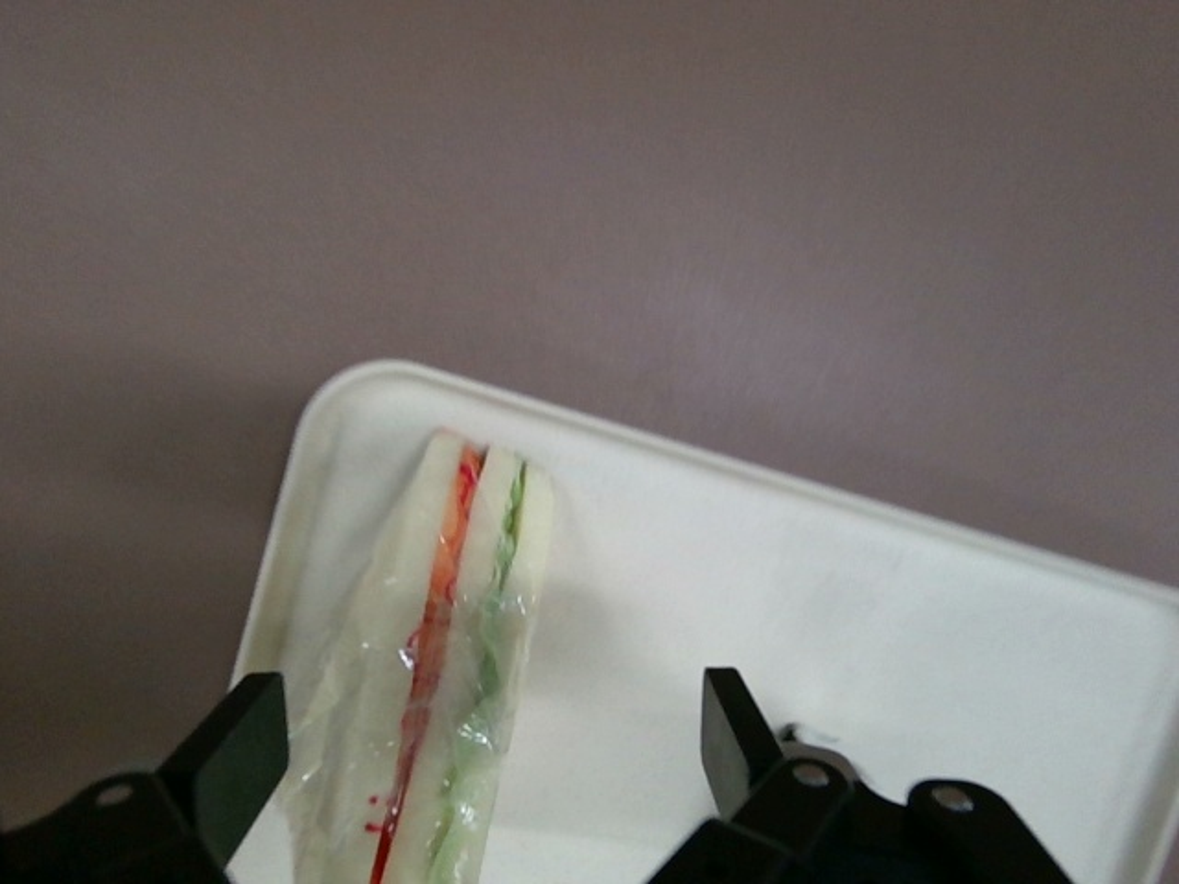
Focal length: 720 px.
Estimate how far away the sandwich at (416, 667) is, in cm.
24.1
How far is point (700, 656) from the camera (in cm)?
27.8
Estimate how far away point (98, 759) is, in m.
0.264
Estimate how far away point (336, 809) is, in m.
0.210
